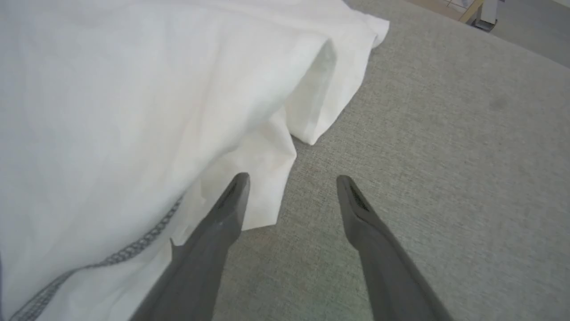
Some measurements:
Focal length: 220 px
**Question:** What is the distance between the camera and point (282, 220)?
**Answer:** 12.0 cm

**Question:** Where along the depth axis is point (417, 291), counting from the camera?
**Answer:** 5.6 cm

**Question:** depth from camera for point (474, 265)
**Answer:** 11.8 cm

